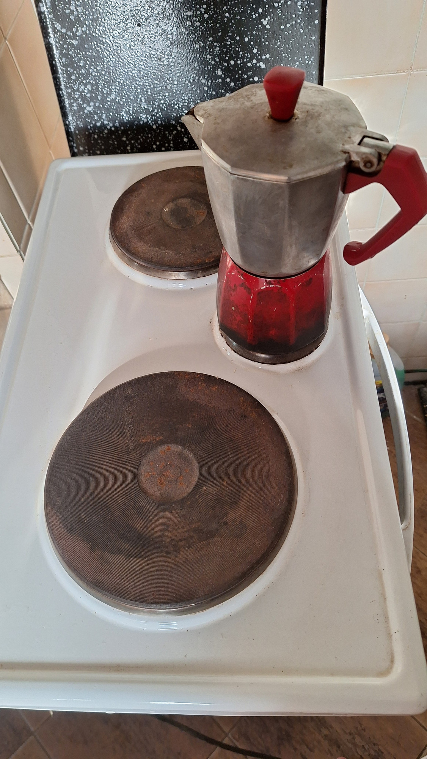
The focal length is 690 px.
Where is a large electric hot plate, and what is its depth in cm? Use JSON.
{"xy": [170, 492], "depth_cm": 48.7}
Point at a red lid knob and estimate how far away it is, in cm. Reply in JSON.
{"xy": [283, 90], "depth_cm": 42.3}
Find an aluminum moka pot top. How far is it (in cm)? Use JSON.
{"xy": [277, 167], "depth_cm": 42.3}
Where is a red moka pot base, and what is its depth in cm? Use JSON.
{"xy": [273, 310], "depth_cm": 53.2}
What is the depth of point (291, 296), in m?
0.523
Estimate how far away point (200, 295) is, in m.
0.622
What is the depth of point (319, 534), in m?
0.487
